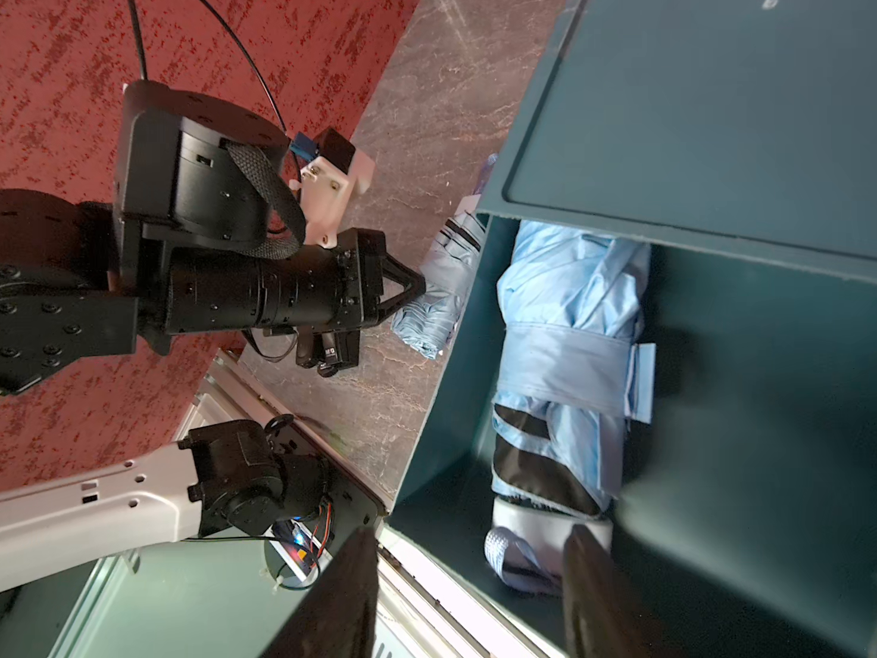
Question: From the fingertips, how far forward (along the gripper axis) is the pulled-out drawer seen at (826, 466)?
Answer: 2.3 inches ahead.

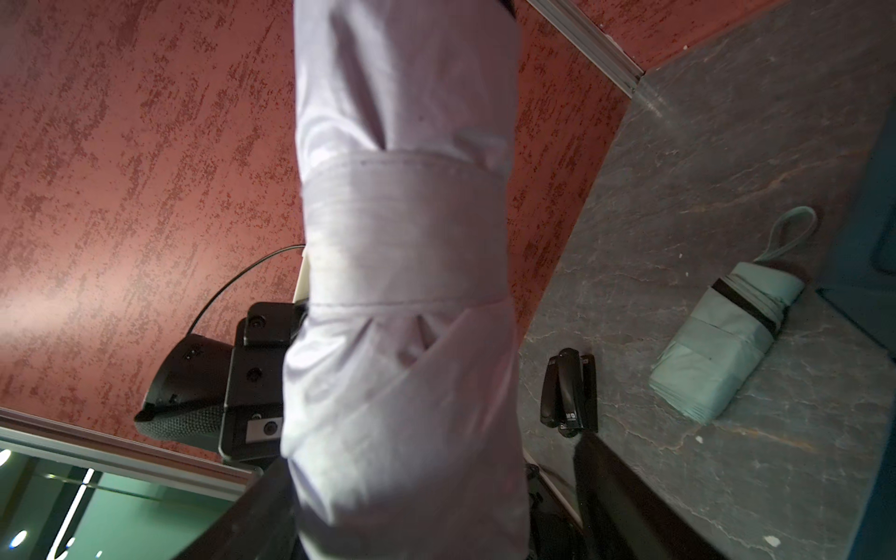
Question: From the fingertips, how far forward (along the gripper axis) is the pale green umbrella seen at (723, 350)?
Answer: 7.1 inches ahead.

